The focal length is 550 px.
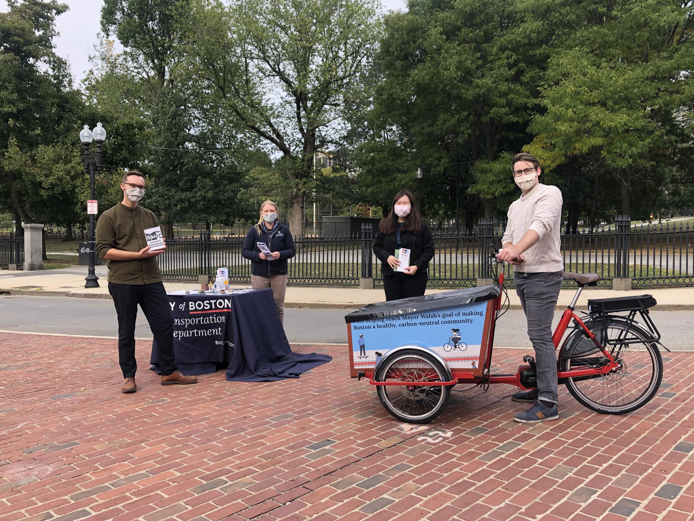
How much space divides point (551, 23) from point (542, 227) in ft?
93.1

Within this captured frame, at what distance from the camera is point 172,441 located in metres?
4.33

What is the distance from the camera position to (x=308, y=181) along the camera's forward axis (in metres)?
33.1

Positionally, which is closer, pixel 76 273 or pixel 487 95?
pixel 76 273

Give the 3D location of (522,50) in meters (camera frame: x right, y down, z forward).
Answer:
(9.11, -10.87, 28.80)

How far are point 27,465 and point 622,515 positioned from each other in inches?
153

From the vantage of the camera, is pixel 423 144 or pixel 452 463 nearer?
pixel 452 463

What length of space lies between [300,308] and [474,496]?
9.90 meters

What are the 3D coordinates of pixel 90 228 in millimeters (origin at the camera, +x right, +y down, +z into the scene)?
(-8833, -1104, 19009)

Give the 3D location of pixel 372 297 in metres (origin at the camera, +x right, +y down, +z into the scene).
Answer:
(0.63, 0.92, 14.06)

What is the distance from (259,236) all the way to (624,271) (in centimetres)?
1087

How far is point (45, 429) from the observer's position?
4642 mm

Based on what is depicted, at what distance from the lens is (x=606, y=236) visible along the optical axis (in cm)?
1447

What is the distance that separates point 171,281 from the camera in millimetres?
18871

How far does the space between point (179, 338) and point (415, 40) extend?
28114 millimetres

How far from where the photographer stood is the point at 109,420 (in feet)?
15.9

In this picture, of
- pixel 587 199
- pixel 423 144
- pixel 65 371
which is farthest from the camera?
pixel 587 199

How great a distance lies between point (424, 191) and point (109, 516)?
39234mm

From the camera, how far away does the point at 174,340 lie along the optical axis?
21.7ft

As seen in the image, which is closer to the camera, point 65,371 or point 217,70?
point 65,371

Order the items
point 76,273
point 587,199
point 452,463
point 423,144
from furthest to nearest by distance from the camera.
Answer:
point 587,199 > point 423,144 > point 76,273 > point 452,463

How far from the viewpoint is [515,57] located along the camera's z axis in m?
28.2

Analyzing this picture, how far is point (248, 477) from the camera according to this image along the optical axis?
365 centimetres
